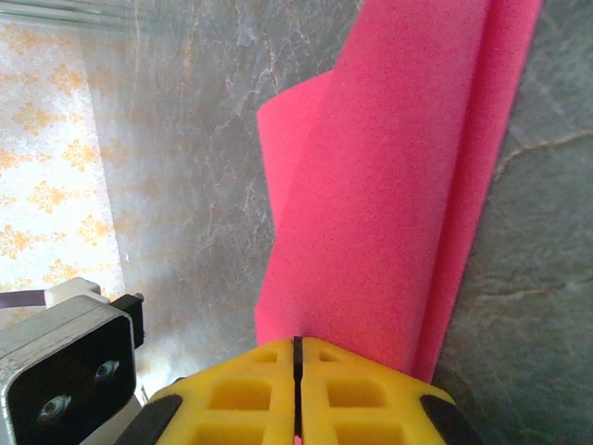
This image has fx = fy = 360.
1. how far is the point at (164, 412) from the point at (25, 358) in real life
0.070 m
2. How far would I have to move to get from the point at (36, 406) to the point at (110, 193) in a straight line?
0.544 m
3. Is it more than 0.2 m from the camera to the point at (359, 156)? Return a boolean.
False
4. Q: distance between the point at (249, 162) and the point at (359, 156)?
0.065 m
5. How far is the point at (417, 384) from where the picture was taken?
0.068 m
